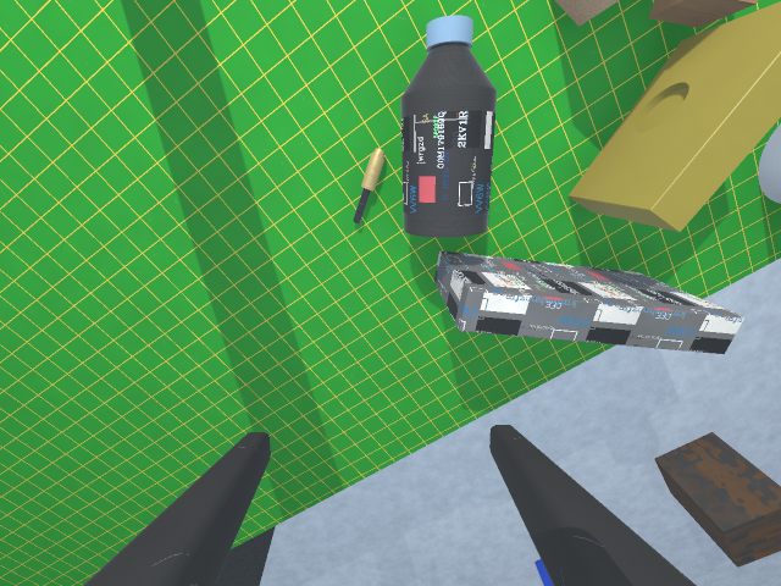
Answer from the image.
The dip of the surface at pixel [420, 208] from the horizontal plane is 45°.
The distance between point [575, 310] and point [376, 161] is 183 millimeters.
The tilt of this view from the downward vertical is 22°.
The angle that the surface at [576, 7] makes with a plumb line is 0°.
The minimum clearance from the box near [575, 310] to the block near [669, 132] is 50 millimeters.
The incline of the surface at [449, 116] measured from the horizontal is 9°.
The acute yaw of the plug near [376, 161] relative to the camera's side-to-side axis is 69°.
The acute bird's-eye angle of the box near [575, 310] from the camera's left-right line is 7°.
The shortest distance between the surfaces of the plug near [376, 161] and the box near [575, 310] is 76 millimeters.
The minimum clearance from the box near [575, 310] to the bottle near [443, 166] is 26 millimeters.
